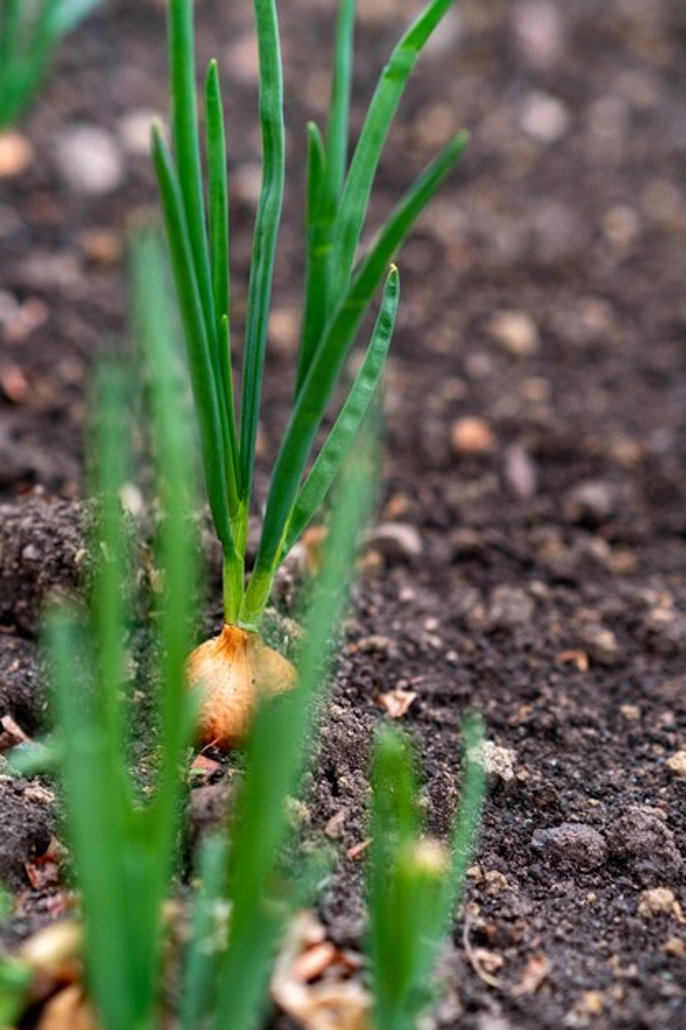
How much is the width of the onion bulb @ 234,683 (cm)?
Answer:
2.1
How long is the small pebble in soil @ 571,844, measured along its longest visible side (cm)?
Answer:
1.6
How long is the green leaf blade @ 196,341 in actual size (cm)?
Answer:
8.7
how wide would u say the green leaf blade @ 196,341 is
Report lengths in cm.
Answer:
0.5
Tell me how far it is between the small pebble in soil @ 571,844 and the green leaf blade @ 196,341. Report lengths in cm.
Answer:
13.5
